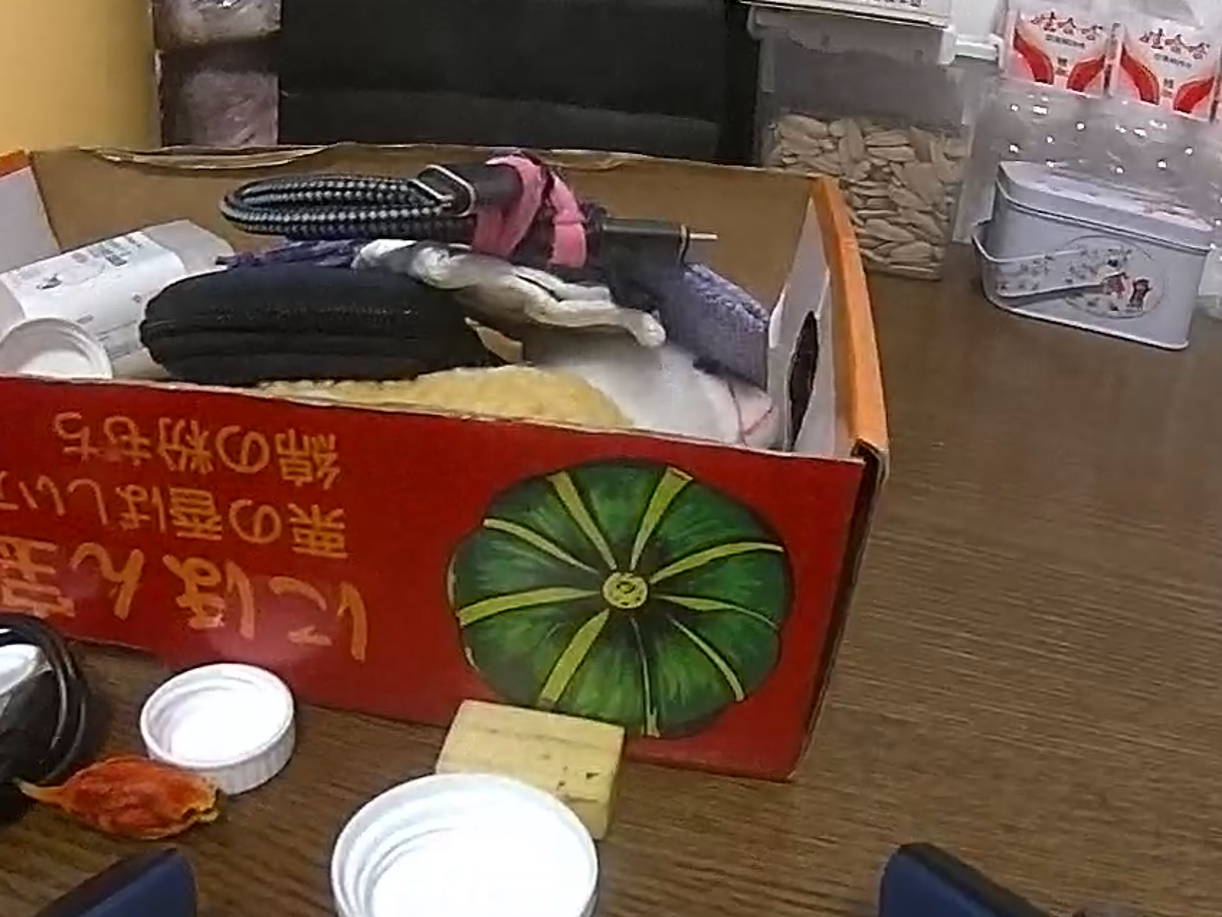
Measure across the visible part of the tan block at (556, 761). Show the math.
True size ≈ 3.3 cm
Opposite edges: (452, 718), (617, 786)
Size in pixels = √((617 - 452)² + (786 - 718)²) = 178 px
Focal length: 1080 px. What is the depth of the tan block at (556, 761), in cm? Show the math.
Depth = focal length · true size / size in pixels = 1080 · 3.3 / 178 = 20.0 cm
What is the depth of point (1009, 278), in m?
0.448
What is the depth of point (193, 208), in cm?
39.3
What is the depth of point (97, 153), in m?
0.386
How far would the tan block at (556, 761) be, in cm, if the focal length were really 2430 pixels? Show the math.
Depth = focal length · true size / size in pixels = 2430 · 3.3 / 178 = 45.1 cm
